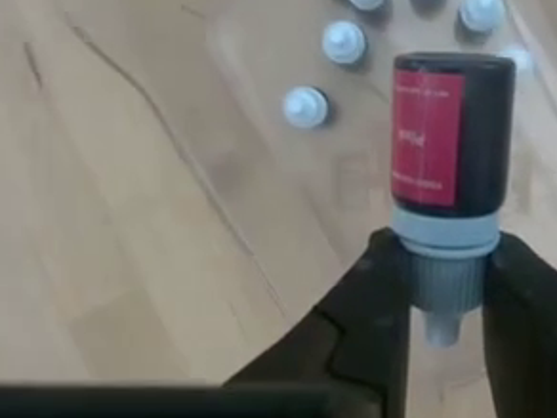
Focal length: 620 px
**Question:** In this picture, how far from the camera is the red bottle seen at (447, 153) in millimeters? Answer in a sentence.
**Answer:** It's about 94mm away.

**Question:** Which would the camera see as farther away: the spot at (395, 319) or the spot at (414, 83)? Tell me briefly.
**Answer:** the spot at (414, 83)

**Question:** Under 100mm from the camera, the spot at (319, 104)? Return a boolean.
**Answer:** False

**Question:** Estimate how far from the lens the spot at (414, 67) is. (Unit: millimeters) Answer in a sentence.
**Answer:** The spot at (414, 67) sits about 94mm away.

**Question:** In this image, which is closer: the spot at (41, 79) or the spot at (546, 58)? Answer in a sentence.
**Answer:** I'd say the spot at (546, 58).

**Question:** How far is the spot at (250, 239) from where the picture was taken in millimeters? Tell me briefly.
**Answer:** Approximately 319mm.

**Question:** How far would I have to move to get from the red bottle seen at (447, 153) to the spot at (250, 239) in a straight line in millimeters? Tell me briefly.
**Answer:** Around 229mm, point to point.

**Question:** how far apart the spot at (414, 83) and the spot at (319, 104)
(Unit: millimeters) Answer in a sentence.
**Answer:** I'd say 183mm.

